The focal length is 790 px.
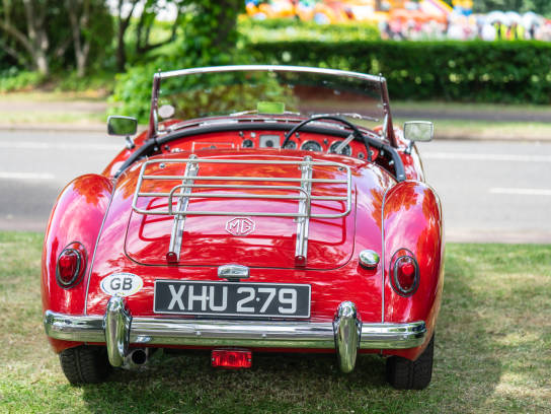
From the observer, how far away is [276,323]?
3.06m

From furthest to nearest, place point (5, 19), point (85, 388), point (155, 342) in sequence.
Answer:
point (5, 19) → point (85, 388) → point (155, 342)

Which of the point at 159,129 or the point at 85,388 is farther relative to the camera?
the point at 159,129

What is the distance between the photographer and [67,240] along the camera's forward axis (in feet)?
10.9

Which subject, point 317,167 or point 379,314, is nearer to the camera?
point 379,314

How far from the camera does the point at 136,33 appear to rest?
20.7 meters

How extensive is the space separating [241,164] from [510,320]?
200cm

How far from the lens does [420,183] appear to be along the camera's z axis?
3750 mm

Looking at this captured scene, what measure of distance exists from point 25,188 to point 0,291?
3.92 metres

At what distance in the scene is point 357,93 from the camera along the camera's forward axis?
5016 millimetres

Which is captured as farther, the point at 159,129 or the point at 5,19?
the point at 5,19

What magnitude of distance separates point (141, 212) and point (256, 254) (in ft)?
1.77

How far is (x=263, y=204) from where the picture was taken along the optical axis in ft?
11.1

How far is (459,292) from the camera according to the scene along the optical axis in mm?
5213

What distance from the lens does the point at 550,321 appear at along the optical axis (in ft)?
15.1

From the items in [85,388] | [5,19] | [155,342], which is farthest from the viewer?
[5,19]

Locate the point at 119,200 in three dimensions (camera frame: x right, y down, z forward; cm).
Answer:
(-71, -3, 355)

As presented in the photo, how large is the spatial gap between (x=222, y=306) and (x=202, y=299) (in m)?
0.09

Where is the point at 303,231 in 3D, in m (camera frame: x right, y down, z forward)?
(0.11, 0.10, 3.25)

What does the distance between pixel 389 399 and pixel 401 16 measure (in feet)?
125

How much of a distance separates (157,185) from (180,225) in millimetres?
368

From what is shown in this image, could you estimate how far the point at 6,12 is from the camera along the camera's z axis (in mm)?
20135

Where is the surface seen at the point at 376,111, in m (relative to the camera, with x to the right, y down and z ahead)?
(0.63, -0.60, 4.91)
